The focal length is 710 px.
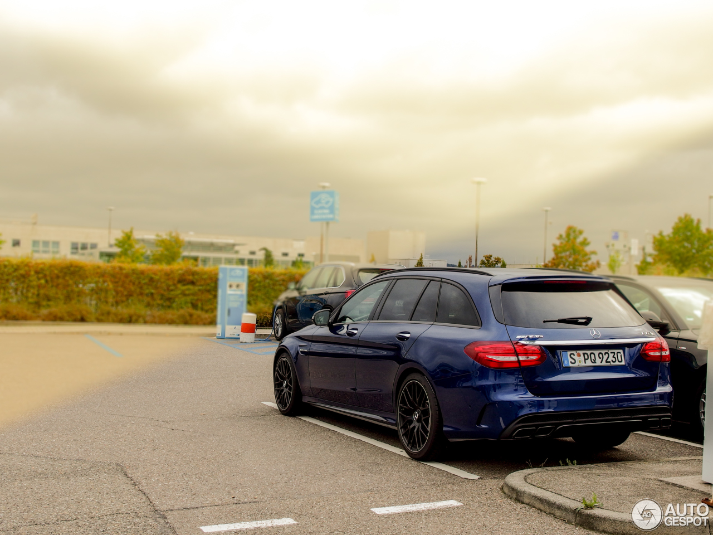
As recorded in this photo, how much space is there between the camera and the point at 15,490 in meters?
4.88

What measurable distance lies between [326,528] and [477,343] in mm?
1841

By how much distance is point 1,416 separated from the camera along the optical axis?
26.1ft

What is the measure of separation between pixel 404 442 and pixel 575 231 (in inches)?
2130

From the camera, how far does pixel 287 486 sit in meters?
5.06

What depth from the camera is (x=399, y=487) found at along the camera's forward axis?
16.5 ft

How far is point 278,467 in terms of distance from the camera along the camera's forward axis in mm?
5613

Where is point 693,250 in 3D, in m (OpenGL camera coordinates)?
(23.74, 1.20, -50.00)

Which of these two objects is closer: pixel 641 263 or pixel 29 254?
pixel 29 254

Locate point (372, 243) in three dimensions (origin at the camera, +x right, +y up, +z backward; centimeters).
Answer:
(44, 65, -1894)

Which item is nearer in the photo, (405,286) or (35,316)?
(405,286)

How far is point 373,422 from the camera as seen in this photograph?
670cm

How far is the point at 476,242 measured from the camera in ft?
29.3

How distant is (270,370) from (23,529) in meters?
7.69

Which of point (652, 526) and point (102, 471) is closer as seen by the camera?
point (652, 526)

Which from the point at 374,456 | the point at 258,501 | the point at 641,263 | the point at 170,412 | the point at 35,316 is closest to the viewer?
the point at 258,501

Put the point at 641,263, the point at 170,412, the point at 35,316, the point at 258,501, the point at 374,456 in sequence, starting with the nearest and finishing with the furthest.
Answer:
the point at 258,501 < the point at 374,456 < the point at 170,412 < the point at 35,316 < the point at 641,263

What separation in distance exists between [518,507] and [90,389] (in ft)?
23.4

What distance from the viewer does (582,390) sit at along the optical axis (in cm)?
525

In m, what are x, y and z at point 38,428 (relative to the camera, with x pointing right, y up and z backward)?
(-3.22, -1.63, -7.18)

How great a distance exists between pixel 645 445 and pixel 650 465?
3.85 feet

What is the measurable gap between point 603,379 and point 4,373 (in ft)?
32.1

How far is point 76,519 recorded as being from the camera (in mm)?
4250
